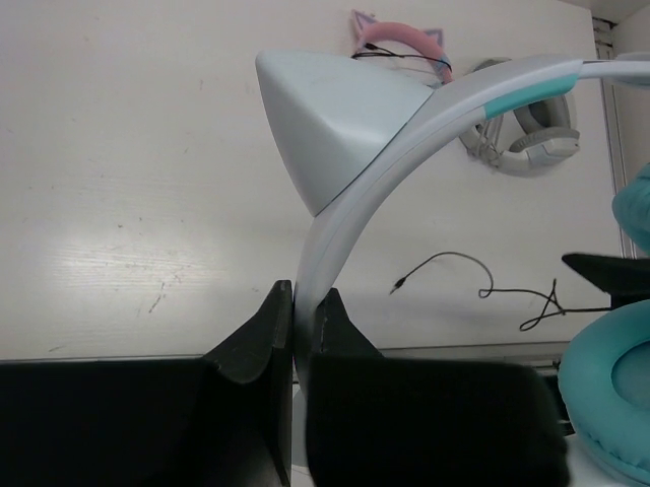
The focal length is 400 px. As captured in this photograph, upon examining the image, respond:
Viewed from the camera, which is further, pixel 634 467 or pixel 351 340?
pixel 634 467

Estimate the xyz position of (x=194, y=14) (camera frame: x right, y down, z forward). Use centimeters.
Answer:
(-18.9, -33.7, 57.2)

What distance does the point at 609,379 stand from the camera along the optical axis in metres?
0.162

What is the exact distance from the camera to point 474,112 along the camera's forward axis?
0.307 ft

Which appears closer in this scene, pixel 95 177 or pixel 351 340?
pixel 351 340

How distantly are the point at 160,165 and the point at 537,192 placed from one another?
0.637 m

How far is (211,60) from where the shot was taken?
0.570 metres

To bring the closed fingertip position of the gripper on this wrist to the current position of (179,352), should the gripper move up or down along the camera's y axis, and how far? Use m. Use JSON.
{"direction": "down", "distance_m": 0.116}

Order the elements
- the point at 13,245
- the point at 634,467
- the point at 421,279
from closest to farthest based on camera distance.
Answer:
the point at 634,467 → the point at 13,245 → the point at 421,279

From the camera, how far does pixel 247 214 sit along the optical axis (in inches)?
21.79

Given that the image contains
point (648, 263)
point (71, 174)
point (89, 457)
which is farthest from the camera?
point (71, 174)

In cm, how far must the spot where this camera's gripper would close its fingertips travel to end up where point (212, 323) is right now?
40.4

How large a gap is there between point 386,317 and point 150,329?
1.065 feet

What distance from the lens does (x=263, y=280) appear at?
1.796 ft

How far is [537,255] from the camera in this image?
0.702m

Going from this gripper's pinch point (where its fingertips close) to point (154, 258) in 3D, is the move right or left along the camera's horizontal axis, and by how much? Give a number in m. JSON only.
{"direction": "left", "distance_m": 0.211}

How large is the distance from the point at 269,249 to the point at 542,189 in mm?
520

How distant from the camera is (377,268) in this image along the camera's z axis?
0.602m

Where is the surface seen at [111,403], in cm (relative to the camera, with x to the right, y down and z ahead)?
(-1.7, 1.3, 3.2)

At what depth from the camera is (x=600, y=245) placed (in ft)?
2.472

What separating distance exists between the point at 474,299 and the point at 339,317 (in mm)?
597

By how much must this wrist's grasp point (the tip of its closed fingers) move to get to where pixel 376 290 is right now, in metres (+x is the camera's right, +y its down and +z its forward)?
(0.083, 0.048, 0.447)

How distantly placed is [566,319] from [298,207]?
1.694 ft

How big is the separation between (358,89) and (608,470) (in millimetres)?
175

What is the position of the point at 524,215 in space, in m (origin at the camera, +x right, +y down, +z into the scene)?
(0.355, -0.056, 0.706)

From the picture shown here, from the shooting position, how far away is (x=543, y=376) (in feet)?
2.142

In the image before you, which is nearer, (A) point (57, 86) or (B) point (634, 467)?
(B) point (634, 467)
